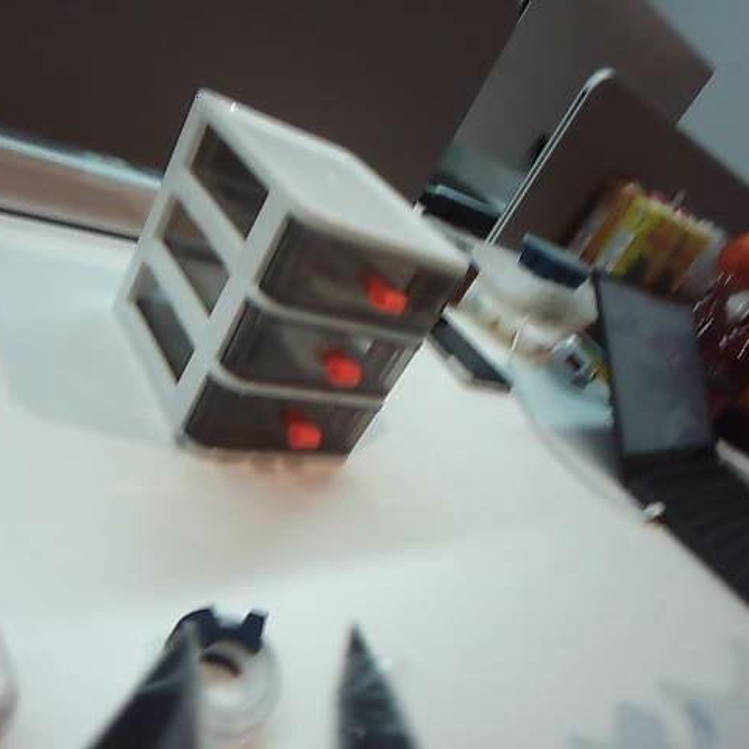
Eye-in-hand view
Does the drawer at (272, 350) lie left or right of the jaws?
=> left
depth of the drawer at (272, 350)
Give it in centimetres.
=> 39.7 cm
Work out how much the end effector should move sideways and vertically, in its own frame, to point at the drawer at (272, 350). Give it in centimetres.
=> 3.3 cm left and 10.0 cm down
